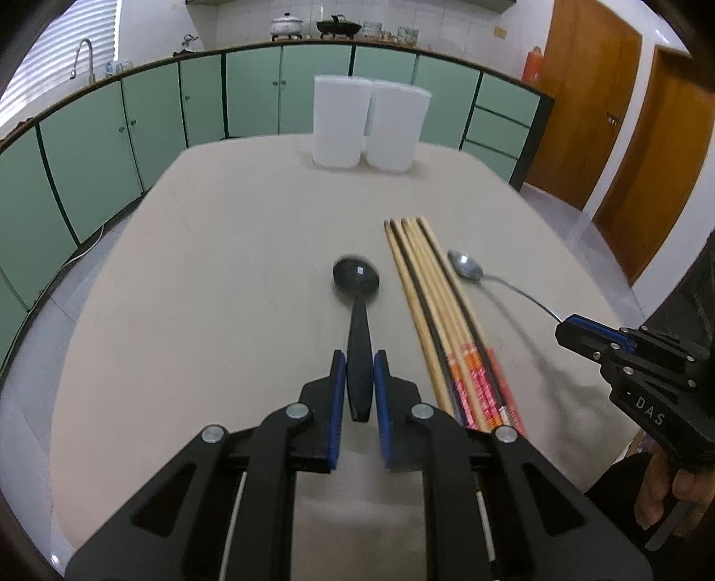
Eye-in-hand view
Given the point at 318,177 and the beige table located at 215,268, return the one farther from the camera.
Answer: point at 318,177
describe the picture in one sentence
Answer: A gripper holds a black spoon over a table with a row of chopsticks and two white containers, while a second gripper on the right holds a metal spoon.
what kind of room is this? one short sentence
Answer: It's a kitchen with green cabinets along the counter.
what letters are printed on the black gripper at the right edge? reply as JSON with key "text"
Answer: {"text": "DAS"}
